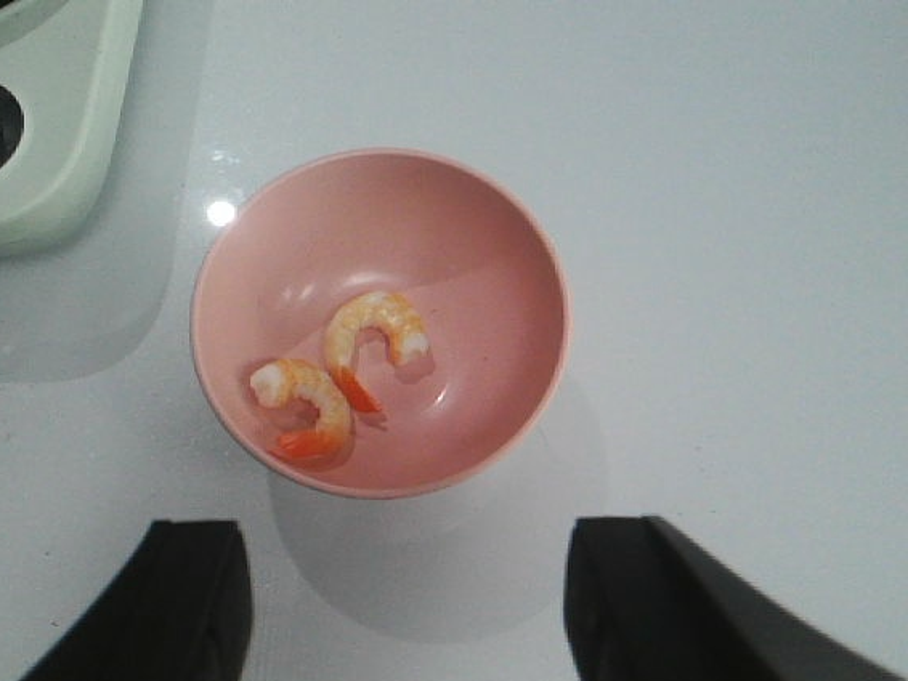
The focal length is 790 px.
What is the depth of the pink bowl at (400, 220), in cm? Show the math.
Physical span ≈ 13.6 cm
Edge pixels: (251, 453), (508, 195)
Apparent span = √((508 − 251)² + (453 − 195)²) = 364 px
Distance = focal length × physical span / apparent span = 790 × 13.6 / 364 = 29.5 cm
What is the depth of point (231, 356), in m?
0.299
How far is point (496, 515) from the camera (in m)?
0.319
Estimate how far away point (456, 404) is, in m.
0.320
